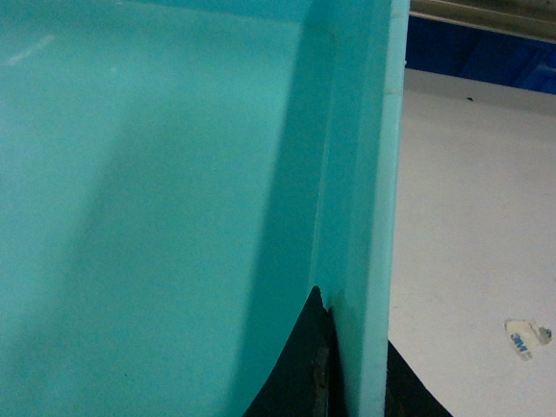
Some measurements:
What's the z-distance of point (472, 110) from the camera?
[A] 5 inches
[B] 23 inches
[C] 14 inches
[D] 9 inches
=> C
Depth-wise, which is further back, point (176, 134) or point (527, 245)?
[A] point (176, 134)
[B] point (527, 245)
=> B
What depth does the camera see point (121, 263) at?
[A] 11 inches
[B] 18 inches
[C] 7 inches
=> C
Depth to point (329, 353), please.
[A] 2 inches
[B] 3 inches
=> B
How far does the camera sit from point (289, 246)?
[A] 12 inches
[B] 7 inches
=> B
